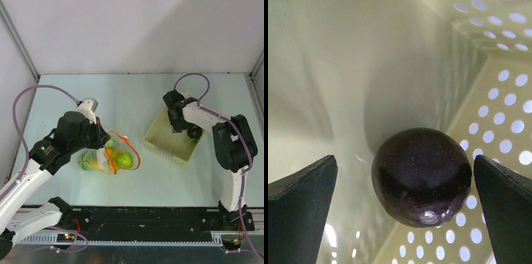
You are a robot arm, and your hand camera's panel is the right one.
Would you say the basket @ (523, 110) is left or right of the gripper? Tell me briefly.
Right!

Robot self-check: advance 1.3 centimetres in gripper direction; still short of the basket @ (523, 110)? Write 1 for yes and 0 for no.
1

